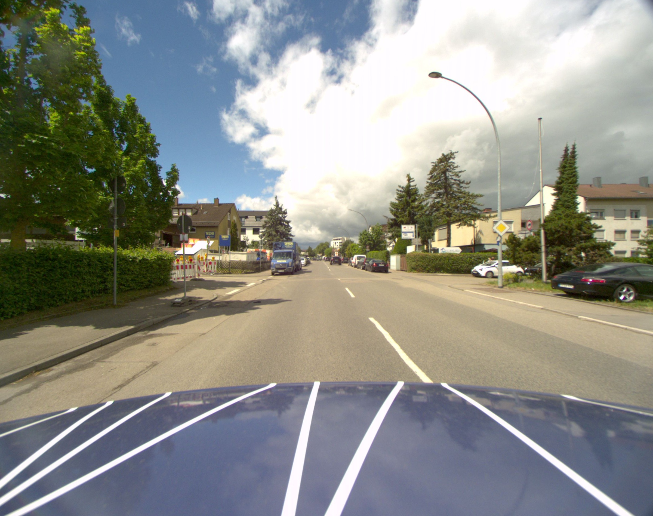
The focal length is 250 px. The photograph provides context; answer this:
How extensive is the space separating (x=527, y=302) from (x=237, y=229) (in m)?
38.1

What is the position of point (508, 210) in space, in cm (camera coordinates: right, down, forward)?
(2012, -526, 2838)

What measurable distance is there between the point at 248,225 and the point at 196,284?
42042mm

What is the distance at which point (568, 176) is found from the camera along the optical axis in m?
23.4

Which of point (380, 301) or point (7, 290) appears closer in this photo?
point (7, 290)

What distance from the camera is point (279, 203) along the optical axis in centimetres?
4569

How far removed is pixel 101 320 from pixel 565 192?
3358 centimetres

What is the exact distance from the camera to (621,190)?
35136 millimetres

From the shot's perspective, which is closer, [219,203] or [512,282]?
[512,282]

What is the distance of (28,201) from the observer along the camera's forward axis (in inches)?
201

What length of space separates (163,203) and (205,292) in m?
5.09

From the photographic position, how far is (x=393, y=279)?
59.8 feet

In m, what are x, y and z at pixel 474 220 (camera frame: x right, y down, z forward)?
(15.24, -3.90, 26.16)

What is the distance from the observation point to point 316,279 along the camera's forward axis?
17.7 metres

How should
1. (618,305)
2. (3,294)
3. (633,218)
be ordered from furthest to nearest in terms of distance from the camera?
(633,218)
(618,305)
(3,294)

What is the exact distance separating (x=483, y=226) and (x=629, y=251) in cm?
2210

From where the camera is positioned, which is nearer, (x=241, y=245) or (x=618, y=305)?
(x=618, y=305)

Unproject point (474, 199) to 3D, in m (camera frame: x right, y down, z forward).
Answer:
(14.23, -5.65, 24.53)

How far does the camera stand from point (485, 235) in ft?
92.8

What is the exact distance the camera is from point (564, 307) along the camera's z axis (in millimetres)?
8166

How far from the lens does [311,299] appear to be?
954cm

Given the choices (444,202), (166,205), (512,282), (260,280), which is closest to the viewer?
(166,205)

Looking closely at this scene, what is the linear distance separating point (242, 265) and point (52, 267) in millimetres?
15382
